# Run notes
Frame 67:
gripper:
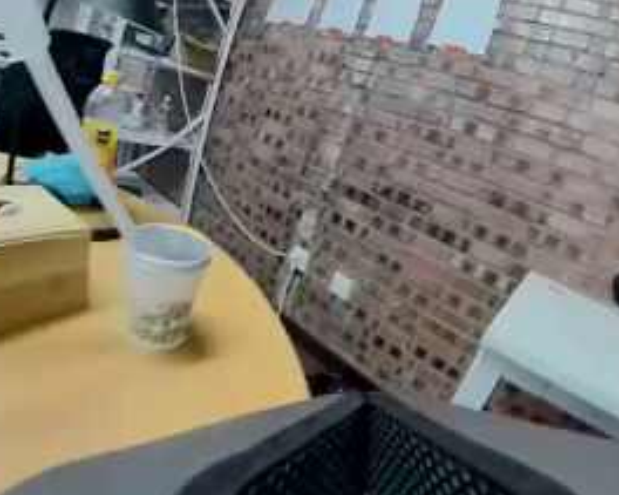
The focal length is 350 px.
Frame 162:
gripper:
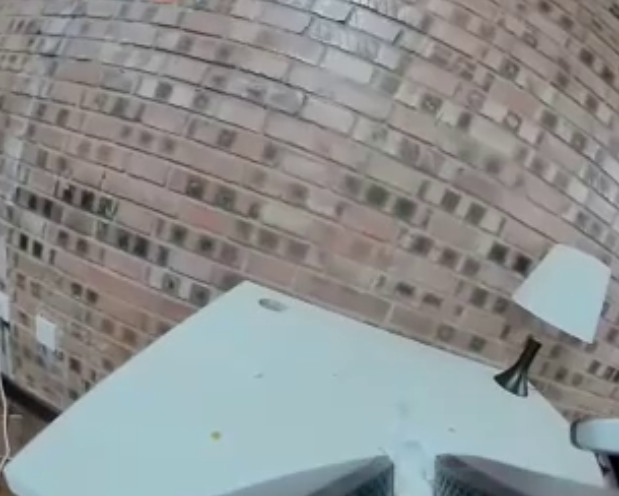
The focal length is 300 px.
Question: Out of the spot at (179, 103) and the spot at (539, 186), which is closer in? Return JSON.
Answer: {"result": "spot at (539, 186)"}

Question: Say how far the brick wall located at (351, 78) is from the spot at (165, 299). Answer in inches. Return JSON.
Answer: {"result_in": 27.1}

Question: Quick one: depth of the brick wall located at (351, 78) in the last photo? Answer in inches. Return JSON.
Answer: {"result_in": 26.4}

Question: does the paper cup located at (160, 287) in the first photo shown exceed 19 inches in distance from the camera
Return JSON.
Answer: {"result": false}

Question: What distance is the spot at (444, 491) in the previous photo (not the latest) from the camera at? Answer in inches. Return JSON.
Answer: {"result_in": 2.8}

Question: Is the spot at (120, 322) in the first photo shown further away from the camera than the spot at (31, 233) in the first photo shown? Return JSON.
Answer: {"result": true}

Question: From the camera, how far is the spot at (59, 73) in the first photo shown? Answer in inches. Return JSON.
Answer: {"result_in": 42.4}

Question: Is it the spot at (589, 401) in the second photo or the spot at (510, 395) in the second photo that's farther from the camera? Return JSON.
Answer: {"result": "spot at (589, 401) in the second photo"}

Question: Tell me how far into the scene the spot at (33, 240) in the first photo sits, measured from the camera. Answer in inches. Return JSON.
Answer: {"result_in": 10.3}

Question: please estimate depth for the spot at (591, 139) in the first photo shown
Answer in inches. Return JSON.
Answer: {"result_in": 31.4}

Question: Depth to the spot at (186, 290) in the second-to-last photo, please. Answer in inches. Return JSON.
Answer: {"result_in": 11.7}

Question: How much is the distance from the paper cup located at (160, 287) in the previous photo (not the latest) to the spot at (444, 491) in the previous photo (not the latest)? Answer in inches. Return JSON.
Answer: {"result_in": 10.2}

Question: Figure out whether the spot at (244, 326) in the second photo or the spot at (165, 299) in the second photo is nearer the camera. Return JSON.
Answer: {"result": "spot at (244, 326) in the second photo"}

